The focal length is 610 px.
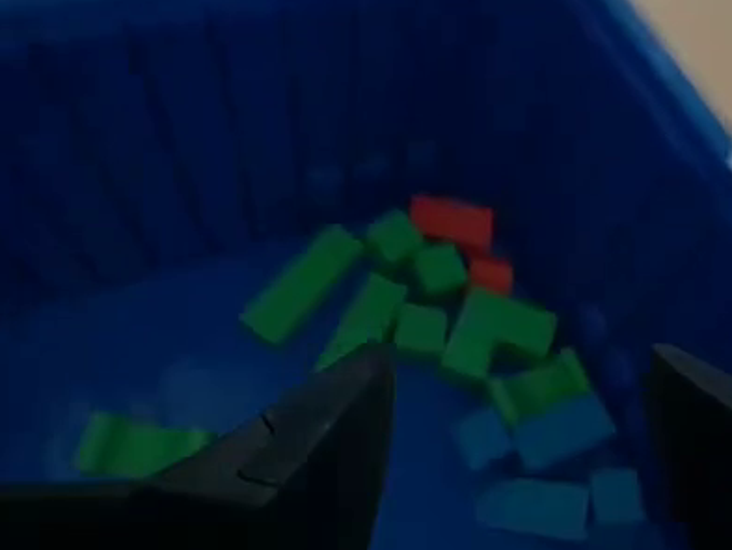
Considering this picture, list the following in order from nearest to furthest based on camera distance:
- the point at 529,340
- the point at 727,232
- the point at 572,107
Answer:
1. the point at 727,232
2. the point at 572,107
3. the point at 529,340

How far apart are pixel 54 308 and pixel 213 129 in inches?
6.39

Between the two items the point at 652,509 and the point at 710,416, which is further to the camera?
the point at 652,509

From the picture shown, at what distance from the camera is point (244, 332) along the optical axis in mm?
391

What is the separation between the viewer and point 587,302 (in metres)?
0.339

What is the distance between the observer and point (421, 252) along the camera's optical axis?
401 mm

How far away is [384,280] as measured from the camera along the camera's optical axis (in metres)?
0.396

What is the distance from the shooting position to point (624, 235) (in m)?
0.292

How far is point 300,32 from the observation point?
28.3 cm

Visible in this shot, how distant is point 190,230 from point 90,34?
143 millimetres

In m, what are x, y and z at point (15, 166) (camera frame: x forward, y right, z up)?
(0.295, -0.155, 0.049)

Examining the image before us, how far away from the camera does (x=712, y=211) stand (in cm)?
23.6

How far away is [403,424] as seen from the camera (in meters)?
0.365

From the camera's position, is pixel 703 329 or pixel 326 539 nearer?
pixel 326 539

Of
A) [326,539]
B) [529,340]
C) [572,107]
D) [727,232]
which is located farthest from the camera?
[529,340]

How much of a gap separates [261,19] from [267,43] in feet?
0.043

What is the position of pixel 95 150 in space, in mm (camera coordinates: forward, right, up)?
(303, -125, 59)

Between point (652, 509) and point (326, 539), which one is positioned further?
point (652, 509)

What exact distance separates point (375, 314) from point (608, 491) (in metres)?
0.170

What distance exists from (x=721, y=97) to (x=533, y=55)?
0.418 m

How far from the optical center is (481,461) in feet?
1.124

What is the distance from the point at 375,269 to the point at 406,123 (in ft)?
0.335

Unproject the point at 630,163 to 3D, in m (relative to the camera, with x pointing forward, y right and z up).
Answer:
(0.274, 0.126, 0.054)
